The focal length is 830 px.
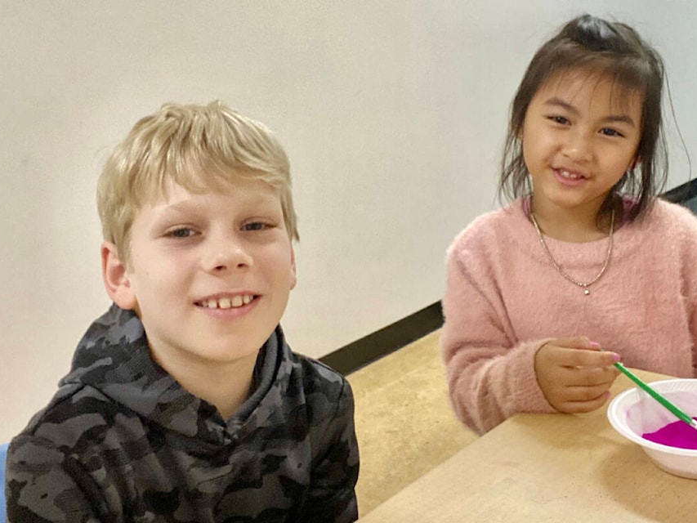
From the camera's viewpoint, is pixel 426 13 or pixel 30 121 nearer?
pixel 30 121

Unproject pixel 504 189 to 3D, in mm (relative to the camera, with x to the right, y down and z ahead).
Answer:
(292, -135, 1561)

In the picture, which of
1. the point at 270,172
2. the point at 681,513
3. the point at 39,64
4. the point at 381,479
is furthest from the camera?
the point at 381,479

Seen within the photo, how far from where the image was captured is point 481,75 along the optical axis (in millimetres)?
2851

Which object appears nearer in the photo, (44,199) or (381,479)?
(44,199)

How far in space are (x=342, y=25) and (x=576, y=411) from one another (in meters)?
1.57

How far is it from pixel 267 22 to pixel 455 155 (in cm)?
96

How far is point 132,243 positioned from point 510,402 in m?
0.51

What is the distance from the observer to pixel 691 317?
1.30 m

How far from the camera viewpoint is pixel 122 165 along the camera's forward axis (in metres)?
0.93

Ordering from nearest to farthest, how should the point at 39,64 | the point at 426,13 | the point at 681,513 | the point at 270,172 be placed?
the point at 681,513
the point at 270,172
the point at 39,64
the point at 426,13

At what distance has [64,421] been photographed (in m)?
0.86

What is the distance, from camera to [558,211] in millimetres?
1334

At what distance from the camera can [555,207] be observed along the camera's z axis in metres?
1.33

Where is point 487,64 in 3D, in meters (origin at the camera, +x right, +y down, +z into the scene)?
(0.48, -0.67, 2.86)

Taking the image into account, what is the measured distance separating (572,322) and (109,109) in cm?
107

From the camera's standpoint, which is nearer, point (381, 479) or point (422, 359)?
point (381, 479)

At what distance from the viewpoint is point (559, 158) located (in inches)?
50.0

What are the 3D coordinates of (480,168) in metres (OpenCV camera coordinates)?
(0.47, -0.33, 2.96)

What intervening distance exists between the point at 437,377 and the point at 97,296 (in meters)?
1.14

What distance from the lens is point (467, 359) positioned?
1.28 metres

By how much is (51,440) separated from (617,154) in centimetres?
89

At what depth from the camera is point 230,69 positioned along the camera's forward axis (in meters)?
2.01
